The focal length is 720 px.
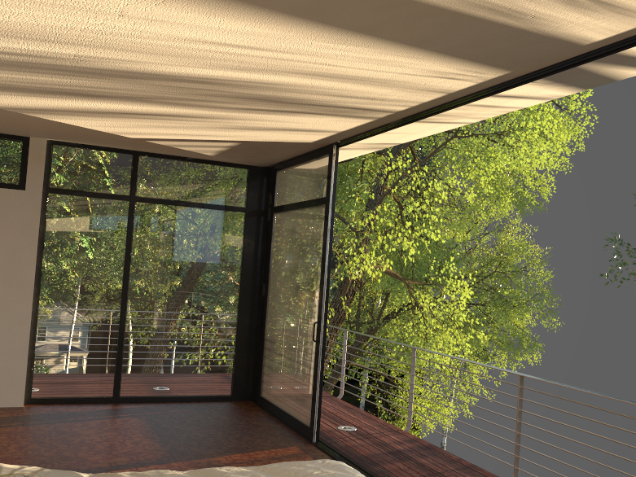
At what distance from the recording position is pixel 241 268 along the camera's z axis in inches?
303

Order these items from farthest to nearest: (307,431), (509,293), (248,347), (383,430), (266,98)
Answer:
1. (509,293)
2. (248,347)
3. (383,430)
4. (307,431)
5. (266,98)

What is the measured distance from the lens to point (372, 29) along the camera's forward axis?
8.51ft

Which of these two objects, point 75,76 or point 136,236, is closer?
point 75,76

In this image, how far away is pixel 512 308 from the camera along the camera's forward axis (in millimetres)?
16449

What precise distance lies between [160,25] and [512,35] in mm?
1330

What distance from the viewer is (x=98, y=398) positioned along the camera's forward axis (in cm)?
718

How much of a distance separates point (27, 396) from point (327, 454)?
10.1ft

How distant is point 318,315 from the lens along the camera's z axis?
605 centimetres

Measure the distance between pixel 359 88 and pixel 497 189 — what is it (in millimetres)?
13650

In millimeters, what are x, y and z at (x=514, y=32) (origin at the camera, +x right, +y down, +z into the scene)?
(757, -798, 2725)

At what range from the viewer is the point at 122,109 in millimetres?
3916

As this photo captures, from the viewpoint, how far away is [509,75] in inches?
140

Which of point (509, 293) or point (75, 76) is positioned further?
point (509, 293)

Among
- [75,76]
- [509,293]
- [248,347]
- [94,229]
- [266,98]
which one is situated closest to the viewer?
[75,76]

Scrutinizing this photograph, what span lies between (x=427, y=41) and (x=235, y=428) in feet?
14.6

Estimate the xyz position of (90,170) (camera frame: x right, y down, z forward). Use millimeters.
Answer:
(-2182, -657, 7195)

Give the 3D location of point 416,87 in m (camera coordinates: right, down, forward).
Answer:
(0.52, -0.79, 3.76)

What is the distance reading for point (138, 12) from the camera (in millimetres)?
2273

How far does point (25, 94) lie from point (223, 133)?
1.77 meters

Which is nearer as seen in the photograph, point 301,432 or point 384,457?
point 384,457

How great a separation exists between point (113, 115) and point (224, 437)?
303cm

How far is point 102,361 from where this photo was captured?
23.6ft
